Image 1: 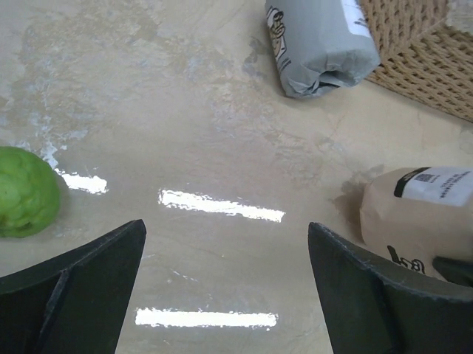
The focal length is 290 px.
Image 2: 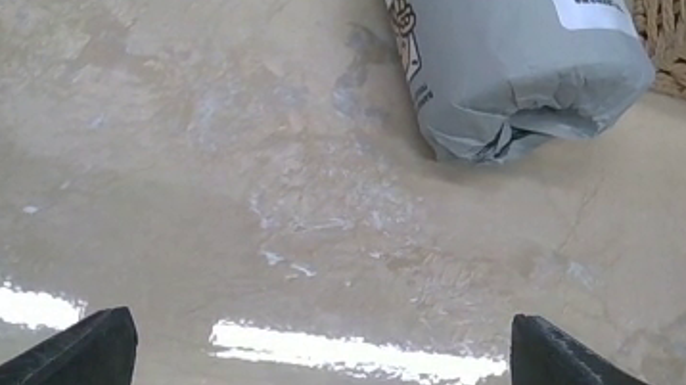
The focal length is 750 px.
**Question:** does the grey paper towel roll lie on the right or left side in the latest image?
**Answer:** right

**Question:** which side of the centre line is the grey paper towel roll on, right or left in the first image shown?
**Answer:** right

